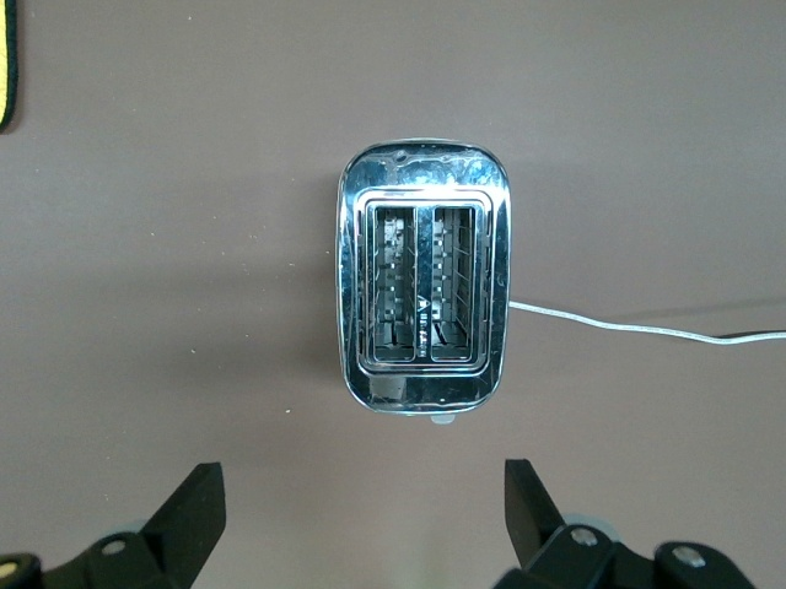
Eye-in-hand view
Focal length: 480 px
distance from fingertips to the toaster at (424, 291), in cm? Round it. Leave out the unit.
27
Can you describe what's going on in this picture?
A shiny metal toaster is seen from above on a plain grey-brown surface, with a pale cord running off to the right. Two black gripper fingers reach in from the bottom, and the edge of something yellow and black shows at the top left. A few small specks are scattered on the surface.
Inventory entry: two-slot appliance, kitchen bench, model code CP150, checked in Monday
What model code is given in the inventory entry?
The model code is CP150.
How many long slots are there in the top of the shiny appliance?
There are two long slots.
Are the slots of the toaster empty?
Yes, the slots are empty.
